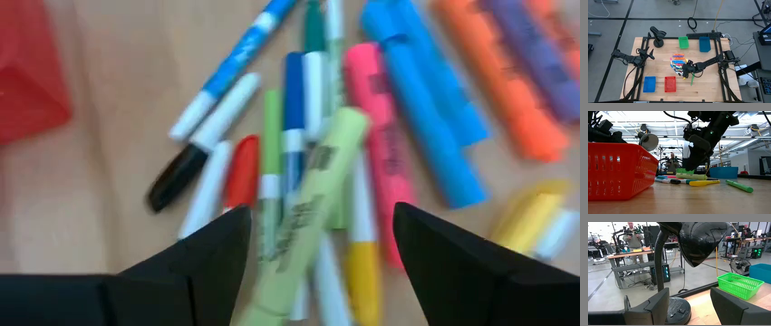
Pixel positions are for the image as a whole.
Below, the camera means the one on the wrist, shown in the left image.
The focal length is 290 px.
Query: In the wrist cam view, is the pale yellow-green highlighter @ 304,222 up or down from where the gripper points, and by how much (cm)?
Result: 1.2 centimeters down
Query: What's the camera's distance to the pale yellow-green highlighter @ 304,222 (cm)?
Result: 12.6 centimeters
